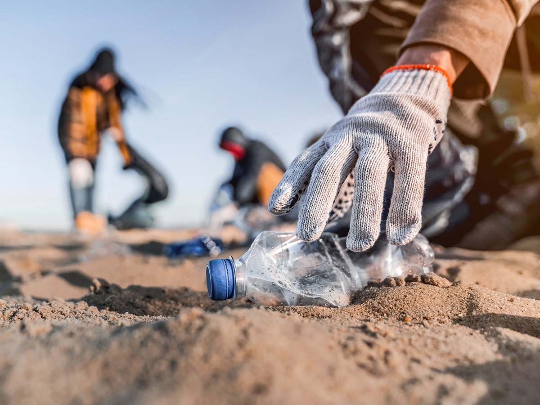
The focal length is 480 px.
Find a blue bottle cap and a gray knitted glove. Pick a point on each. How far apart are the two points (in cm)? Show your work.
Blue bottle cap: pixel (221, 279), depth: about 34.6 cm
Gray knitted glove: pixel (372, 157), depth: about 35.0 cm
Gap in the image plane: about 14.2 cm
Depth gap = 35.0 - 34.6 = 0.4 cm
Distance = sqrt(gap in the image plane^2 + depth gap^2) = sqrt(14.2^2 + 0.4^2) = 14.2 cm
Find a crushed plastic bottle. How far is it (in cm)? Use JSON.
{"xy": [311, 269], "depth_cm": 41.9}
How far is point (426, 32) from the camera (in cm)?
42.3
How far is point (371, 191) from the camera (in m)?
0.346
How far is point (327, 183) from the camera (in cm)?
35.2
